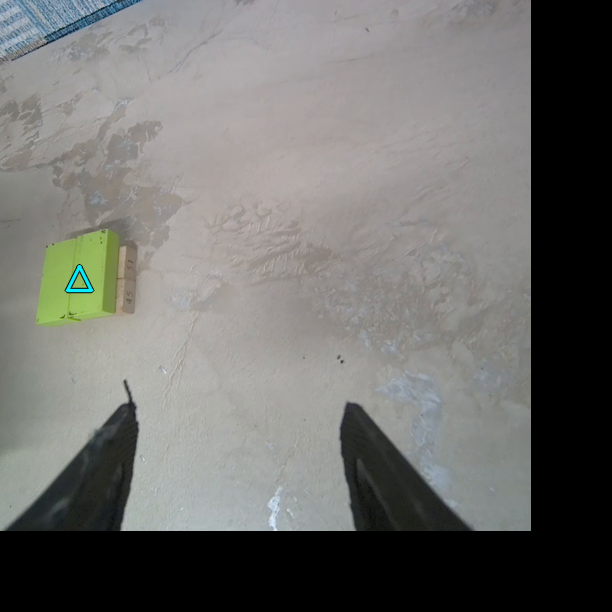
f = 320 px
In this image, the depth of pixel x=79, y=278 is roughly 0.24 meters.
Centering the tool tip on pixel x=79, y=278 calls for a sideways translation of 0.12 meters left.
